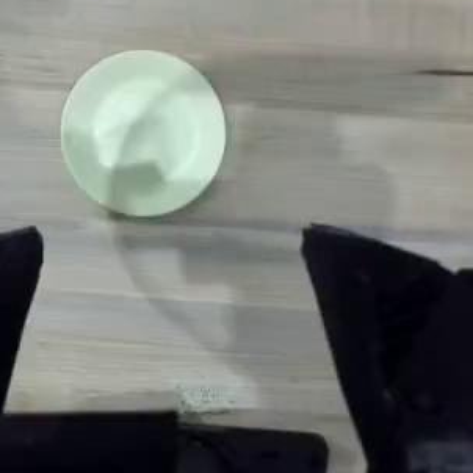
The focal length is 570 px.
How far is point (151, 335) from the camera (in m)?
0.428
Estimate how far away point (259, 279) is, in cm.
42.0
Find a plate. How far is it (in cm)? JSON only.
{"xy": [141, 121], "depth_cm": 39.9}
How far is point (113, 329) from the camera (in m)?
0.428
